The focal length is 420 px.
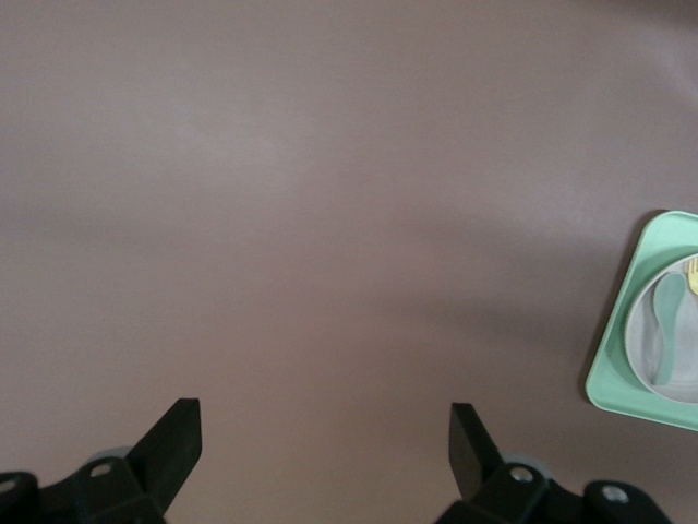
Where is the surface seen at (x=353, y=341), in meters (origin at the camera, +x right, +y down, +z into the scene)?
(0.002, 0.095, 0.544)

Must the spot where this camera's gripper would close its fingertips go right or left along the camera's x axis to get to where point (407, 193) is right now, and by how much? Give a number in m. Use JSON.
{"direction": "right", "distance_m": 0.076}

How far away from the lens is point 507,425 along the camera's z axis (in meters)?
0.565

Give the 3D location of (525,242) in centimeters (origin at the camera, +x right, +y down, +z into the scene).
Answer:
(21.3, -2.9, 51.9)

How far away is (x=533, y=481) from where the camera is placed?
10.2 cm

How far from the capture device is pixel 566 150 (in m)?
0.499

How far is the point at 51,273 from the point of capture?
0.530m

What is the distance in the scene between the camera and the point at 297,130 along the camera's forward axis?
49.6 centimetres

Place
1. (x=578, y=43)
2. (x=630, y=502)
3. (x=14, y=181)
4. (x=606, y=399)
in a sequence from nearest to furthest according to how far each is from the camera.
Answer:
1. (x=630, y=502)
2. (x=578, y=43)
3. (x=14, y=181)
4. (x=606, y=399)

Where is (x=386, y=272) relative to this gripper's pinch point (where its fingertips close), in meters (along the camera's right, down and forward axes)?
(0.053, -0.055, 0.363)

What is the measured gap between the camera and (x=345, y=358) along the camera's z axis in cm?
54.9

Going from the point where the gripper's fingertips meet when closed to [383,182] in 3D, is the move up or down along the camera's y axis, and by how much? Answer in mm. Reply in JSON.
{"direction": "up", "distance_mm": 163}

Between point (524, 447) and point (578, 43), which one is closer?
point (578, 43)

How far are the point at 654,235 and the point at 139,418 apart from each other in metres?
0.702

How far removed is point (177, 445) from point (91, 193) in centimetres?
48.6

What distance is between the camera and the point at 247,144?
50.0cm

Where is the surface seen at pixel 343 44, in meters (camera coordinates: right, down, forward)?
(-0.011, -0.253, 0.479)

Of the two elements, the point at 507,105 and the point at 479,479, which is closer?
the point at 479,479

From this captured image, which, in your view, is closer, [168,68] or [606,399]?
[168,68]

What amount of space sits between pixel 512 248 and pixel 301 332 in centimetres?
28.4

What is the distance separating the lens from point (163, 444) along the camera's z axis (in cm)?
12.0

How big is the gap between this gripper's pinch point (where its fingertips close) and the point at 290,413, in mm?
427

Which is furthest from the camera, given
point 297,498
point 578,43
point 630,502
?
point 297,498

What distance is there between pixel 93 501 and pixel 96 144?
20.36 inches

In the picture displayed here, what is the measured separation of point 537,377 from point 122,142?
0.595 m

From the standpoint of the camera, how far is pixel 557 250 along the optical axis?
52.1cm

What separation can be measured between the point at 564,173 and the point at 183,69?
1.521 ft
